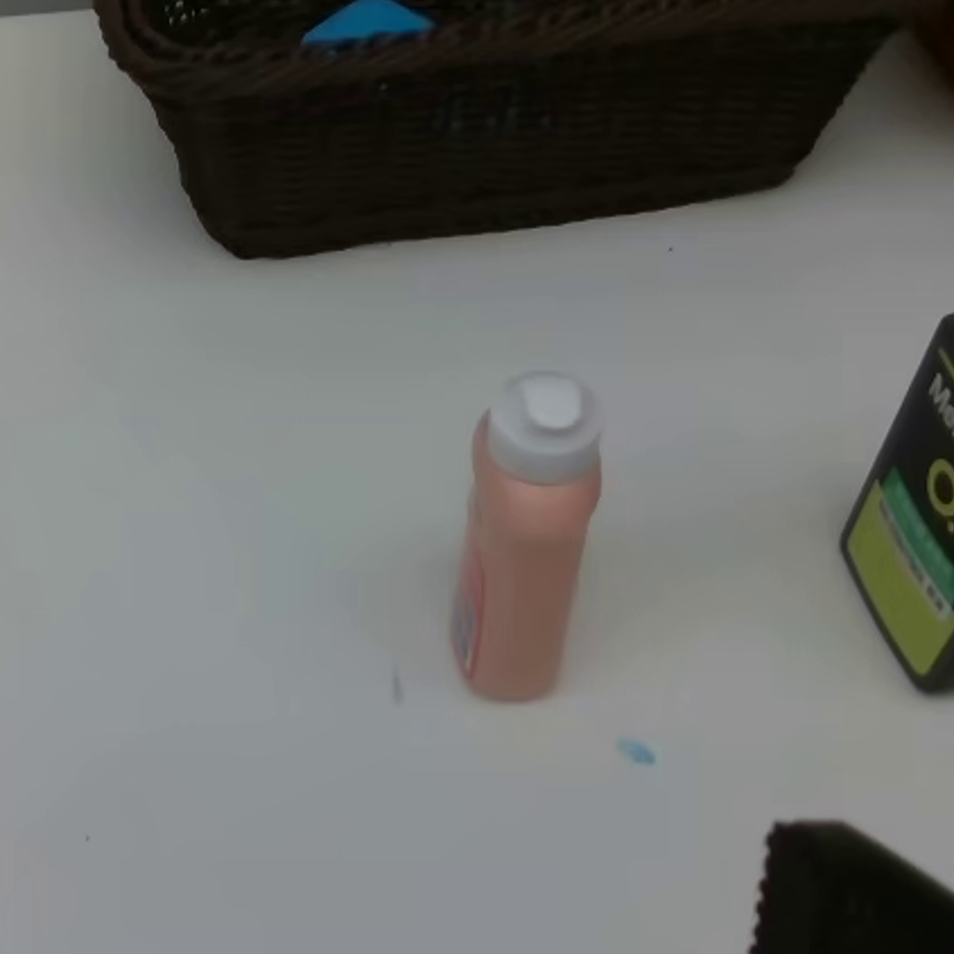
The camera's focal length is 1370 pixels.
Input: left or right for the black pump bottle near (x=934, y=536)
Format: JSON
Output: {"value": "right"}
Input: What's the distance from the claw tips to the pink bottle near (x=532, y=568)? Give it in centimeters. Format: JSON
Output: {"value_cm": 25.1}
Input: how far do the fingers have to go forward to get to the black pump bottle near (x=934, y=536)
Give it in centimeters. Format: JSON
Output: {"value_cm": 25.4}
